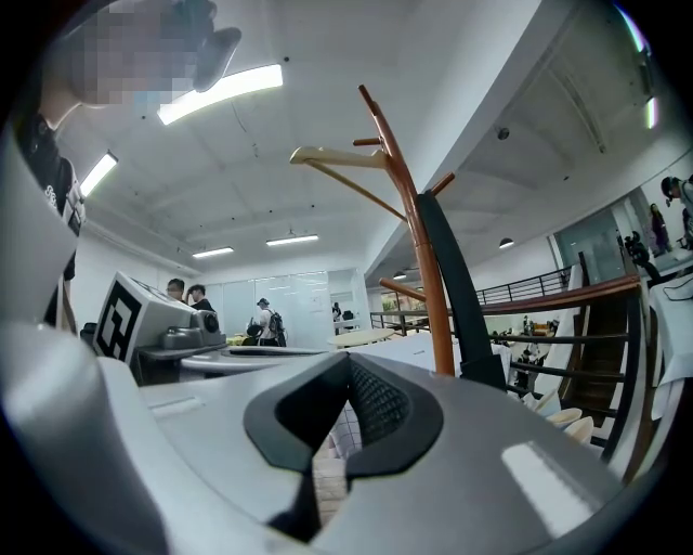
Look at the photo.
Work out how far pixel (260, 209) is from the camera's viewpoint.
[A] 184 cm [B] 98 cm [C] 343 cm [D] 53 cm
[C]
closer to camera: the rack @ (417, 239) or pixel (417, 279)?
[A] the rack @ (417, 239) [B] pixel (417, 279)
[A]
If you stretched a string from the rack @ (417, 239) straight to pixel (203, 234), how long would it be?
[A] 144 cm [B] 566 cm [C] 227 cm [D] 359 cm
[B]
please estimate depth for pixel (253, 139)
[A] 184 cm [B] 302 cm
[A]
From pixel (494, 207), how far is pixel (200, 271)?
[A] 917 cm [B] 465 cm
[A]
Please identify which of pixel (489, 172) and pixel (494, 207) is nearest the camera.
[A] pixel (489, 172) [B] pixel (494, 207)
[A]
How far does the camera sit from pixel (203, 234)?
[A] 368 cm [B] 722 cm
[A]
